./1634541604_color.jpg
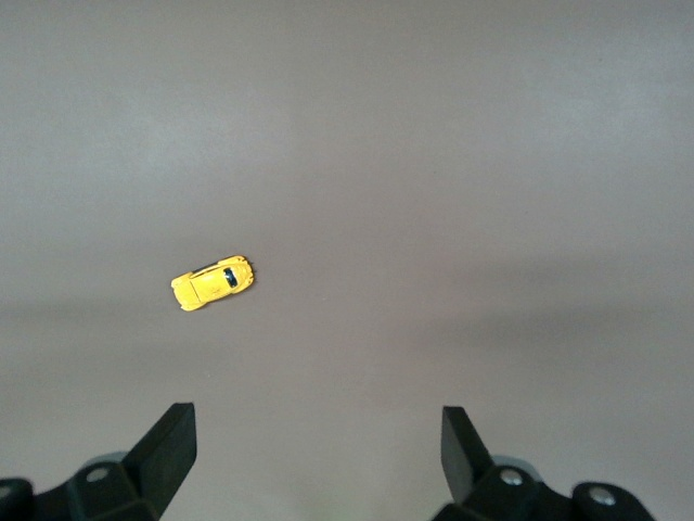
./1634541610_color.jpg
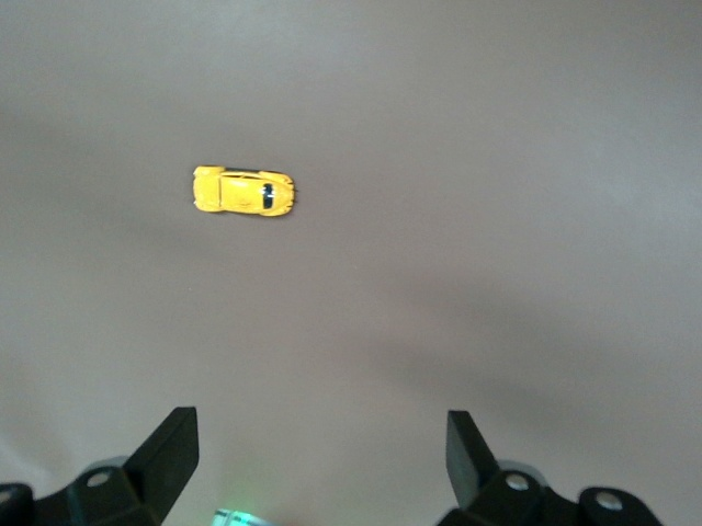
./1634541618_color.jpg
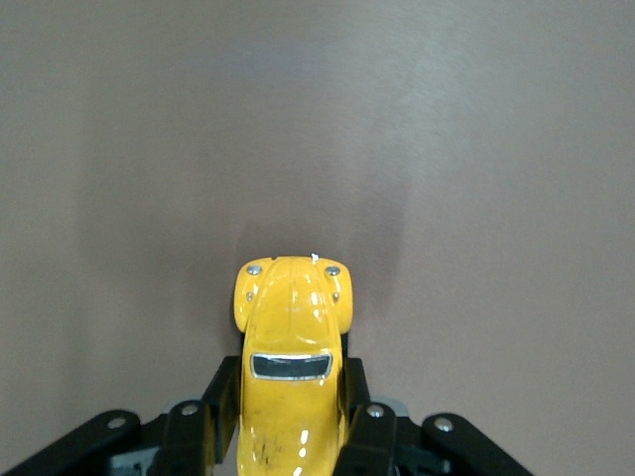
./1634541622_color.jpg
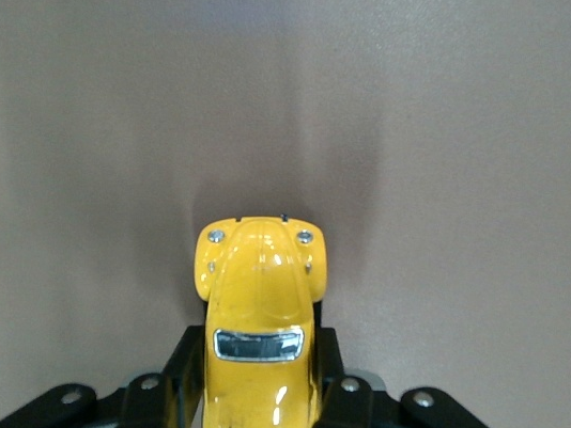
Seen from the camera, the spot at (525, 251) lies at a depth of 15.6 cm.
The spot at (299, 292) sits 13.3 cm from the camera.
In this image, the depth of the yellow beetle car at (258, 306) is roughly 13.1 cm.
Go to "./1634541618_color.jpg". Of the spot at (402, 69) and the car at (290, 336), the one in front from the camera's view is the car at (290, 336).
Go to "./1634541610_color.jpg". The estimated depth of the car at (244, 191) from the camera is 42.3 cm.
